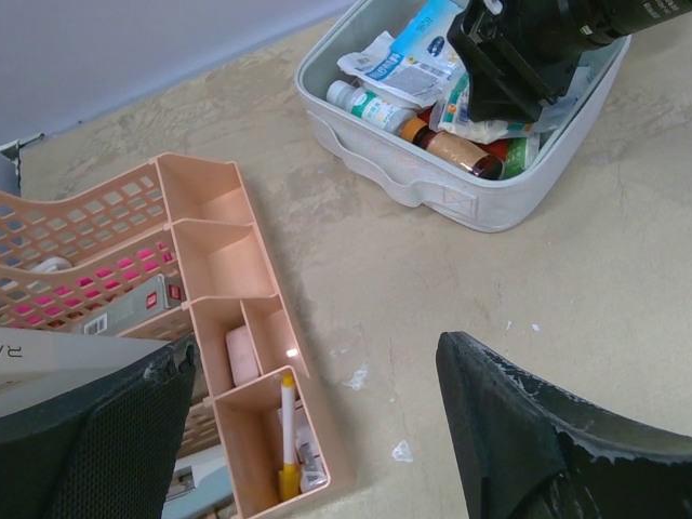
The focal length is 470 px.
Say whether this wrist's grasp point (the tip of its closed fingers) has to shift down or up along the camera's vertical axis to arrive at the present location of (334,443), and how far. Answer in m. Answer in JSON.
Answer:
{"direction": "down", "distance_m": 0.114}

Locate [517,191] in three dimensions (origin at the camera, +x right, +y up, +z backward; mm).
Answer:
(137, 54, -372)

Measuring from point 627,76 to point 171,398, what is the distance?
21.31 inches

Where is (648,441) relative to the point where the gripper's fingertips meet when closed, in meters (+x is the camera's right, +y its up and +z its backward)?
(0.051, 0.000, 0.081)

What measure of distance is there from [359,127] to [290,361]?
215 millimetres

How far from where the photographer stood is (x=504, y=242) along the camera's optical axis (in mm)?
428

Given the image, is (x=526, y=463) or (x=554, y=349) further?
(x=554, y=349)

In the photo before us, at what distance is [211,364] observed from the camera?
34.9 centimetres

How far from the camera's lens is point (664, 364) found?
35.8cm

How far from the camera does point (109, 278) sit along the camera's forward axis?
43.0 cm

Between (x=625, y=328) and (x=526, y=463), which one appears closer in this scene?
(x=526, y=463)

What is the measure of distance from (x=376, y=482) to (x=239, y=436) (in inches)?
4.58

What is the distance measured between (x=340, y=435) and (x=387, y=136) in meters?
0.256

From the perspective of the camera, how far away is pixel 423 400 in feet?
1.258

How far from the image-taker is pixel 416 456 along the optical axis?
366 mm

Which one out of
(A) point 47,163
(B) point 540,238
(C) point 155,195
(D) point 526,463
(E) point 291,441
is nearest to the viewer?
(D) point 526,463

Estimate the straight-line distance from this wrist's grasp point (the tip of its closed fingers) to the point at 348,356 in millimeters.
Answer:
271

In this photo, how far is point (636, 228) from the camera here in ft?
1.339

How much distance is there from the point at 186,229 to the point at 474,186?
0.249m

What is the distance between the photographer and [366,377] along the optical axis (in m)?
0.401

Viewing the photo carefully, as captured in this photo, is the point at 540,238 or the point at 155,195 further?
the point at 155,195

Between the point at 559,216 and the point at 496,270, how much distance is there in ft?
0.263

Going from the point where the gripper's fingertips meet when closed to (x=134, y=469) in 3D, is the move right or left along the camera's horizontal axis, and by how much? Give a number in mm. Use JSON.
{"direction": "left", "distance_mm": 41}

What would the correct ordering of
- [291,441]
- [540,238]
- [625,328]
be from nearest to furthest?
[291,441] < [625,328] < [540,238]

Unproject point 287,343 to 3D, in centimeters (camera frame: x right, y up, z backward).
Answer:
(-5.2, -7.4, -40.8)

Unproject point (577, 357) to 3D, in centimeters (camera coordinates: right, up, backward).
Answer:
(18.9, -8.0, -37.3)

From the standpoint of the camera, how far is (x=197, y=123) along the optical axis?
575mm
